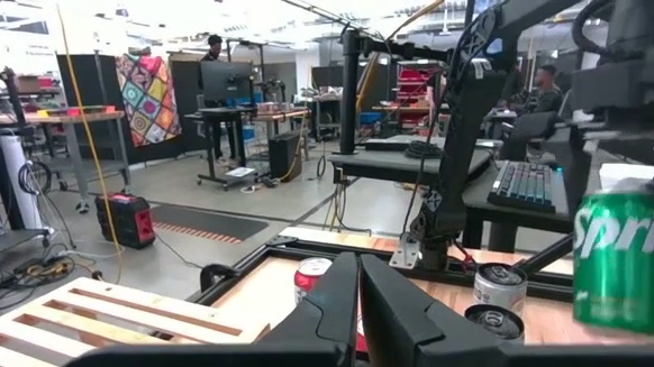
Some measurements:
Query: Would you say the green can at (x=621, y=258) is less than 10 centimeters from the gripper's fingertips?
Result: nope
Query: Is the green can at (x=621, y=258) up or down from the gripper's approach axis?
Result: down
